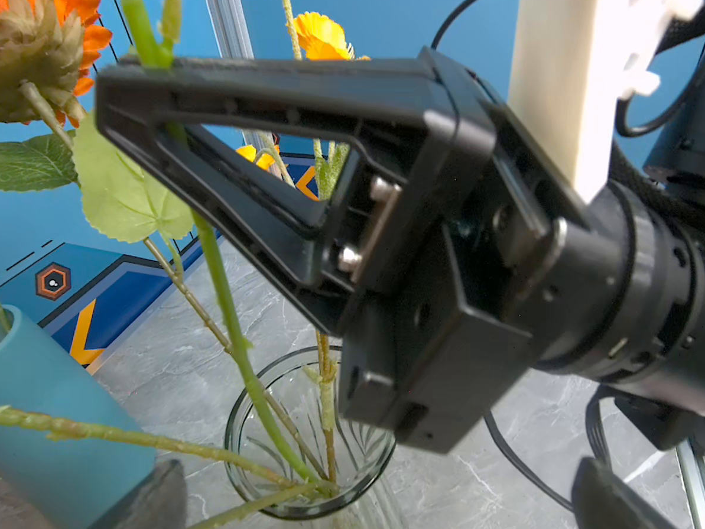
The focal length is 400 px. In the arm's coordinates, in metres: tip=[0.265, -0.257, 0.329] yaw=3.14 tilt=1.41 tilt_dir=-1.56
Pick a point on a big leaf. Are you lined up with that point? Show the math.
Big leaf: at (26, 166)
Where the gripper would land if it went straight down: below the image
Offset right in the image ≈ -0.180 m
Offset up in the image ≈ 0.150 m
Image right, in the arm's axes = (cos(yaw), sin(yaw)) = (cos(3.14), sin(3.14)) = (-1.000, 0.002)
Image up, in the arm's axes = (-sin(yaw), cos(yaw)) = (-0.002, -1.000)
Move = offset right * image right + offset up * image up = -0.180 * (-1.000, 0.002) + 0.150 * (-0.002, -1.000) = (0.180, -0.150) m
Target = tip + move = (0.265, -0.257) + (0.180, -0.150) = (0.445, -0.407) m
Length of the move = sqrt(0.180^2 + (-0.150)^2) = 0.234 m
Lined up (within 0.02 m)? 0.234 >= 0.02, so no
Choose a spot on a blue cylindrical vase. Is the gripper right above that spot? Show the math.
Blue cylindrical vase: at (70, 476)
Where the gripper would land if it went straight down: below the image
Offset right in the image ≈ -0.289 m
Offset up in the image ≈ 0.132 m
Image right, in the arm's axes = (cos(yaw), sin(yaw)) = (cos(3.14), sin(3.14)) = (-1.000, 0.002)
Image up, in the arm's axes = (-sin(yaw), cos(yaw)) = (-0.002, -1.000)
Move = offset right * image right + offset up * image up = -0.289 * (-1.000, 0.002) + 0.132 * (-0.002, -1.000) = (0.289, -0.133) m
Target = tip + move = (0.265, -0.257) + (0.289, -0.133) = (0.554, -0.390) m
Length of the move = sqrt(0.289^2 + (-0.133)^2) = 0.318 m
Lined up (within 0.02 m)? 0.318 >= 0.02, so no
